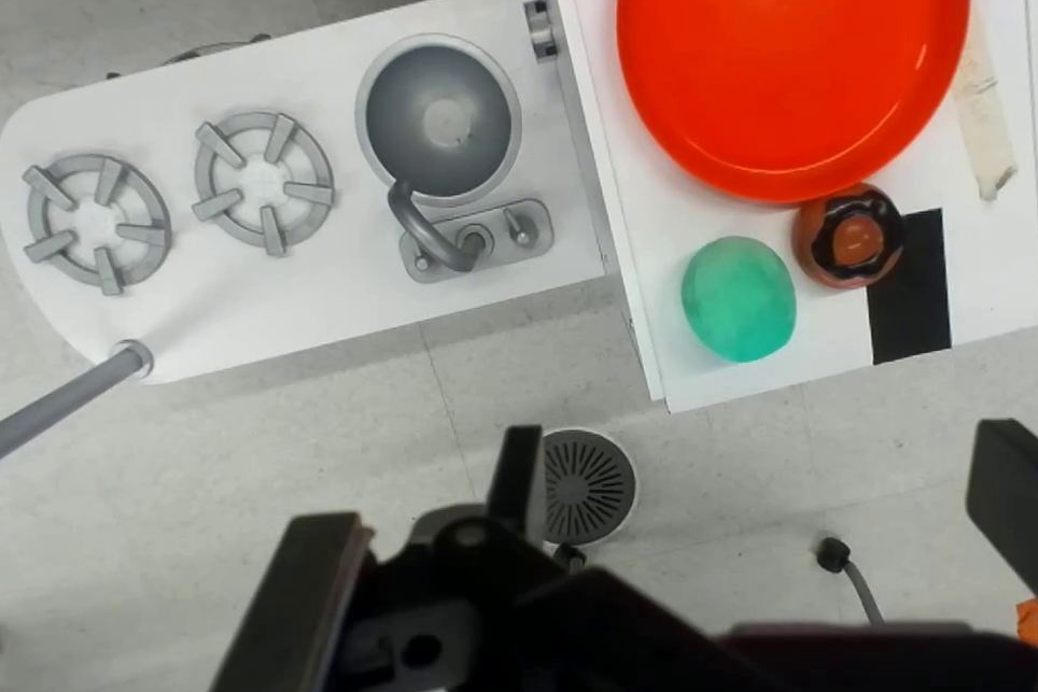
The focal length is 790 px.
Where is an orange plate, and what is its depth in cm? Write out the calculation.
Pixel: (789, 73)
Endpoints: (630, 92), (945, 92)
Span in pixels = 945 - 630 = 315 px
Real span ~ 16.9 cm
Distance = focal length * real span / span in pixels = 790 * 16.9 / 315 = 42.4 cm
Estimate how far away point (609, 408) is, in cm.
135.7
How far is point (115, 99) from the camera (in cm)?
75.0
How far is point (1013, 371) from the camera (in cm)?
139.8
